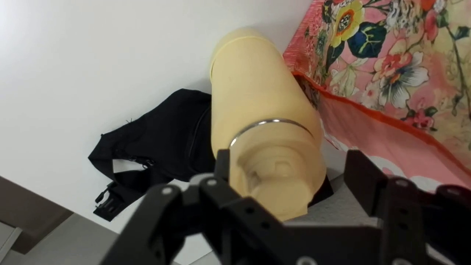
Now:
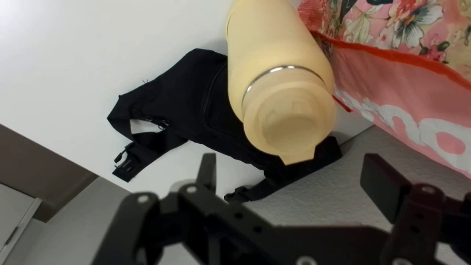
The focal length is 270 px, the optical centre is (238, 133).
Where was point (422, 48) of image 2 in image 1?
[409, 110]
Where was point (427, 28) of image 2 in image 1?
[413, 91]
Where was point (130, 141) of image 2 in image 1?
[112, 181]
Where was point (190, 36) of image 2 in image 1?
[176, 76]
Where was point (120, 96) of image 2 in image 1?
[102, 135]
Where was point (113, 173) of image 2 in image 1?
[94, 212]
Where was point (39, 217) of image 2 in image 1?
[18, 248]
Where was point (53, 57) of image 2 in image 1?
[32, 97]
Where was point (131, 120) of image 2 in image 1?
[114, 160]
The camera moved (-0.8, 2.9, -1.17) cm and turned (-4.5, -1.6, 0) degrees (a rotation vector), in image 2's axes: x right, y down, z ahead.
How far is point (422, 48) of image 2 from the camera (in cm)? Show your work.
Same point in image 1: (409, 110)
Lens distortion: small
With the camera's turn undone = (409, 110) rotated by (4.5, 1.6, 0) degrees = (422, 88)
Shift in y = 88 - 48 = 40 px
Pixels from centre = 88 - 133 = -45 px
Depth = (focal length × move down - pixels from centre × move ahead) / shift = (270 × 2.9 - (-45) × (-1.17)) / 40 = (783 - 52.65) / 40 = 730.35 / 40 = 18.3 cm
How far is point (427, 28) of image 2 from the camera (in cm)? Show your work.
Same point in image 1: (413, 91)
Lens distortion: small
With the camera's turn undone = (413, 91) rotated by (4.5, 1.6, 0) degrees = (427, 68)
Shift in y = 68 - 28 = 40 px
Pixels from centre = 68 - 133 = -65 px
Depth = (focal length × move down - pixels from centre × move ahead) / shift = (270 × 2.9 - (-65) × (-1.17)) / 40 = (783 - 76.05) / 40 = 706.95 / 40 = 17.7 cm
